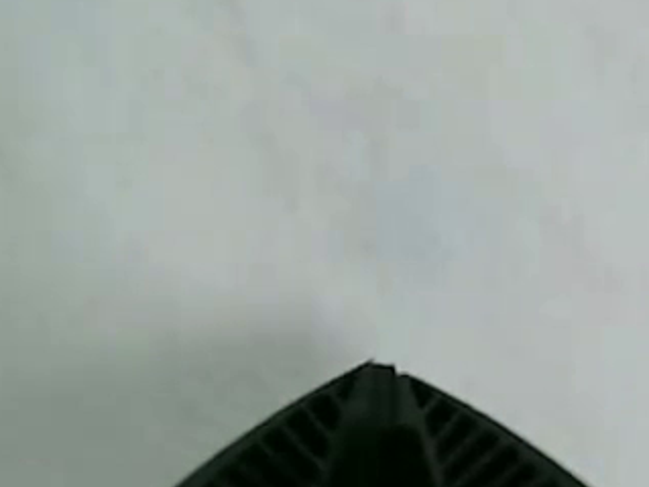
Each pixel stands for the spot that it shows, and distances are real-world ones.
Measure how far the spot at pixel column 196, row 375 and the spot at pixel column 511, row 84 are from each other. A rough figure will do. Answer in a sentence.
=> The distance from the spot at pixel column 196, row 375 to the spot at pixel column 511, row 84 is 0.07 m.
At what distance from the camera does the spot at pixel column 391, row 288 appear? A rough figure will do. Answer in a sentence.
=> The distance between the camera and the spot at pixel column 391, row 288 comes out to 0.14 m.
Give me the depth of the spot at pixel column 511, row 84. A rough figure will do. Answer in a sentence.
=> From the look of it, the spot at pixel column 511, row 84 is 0.14 m from the camera.
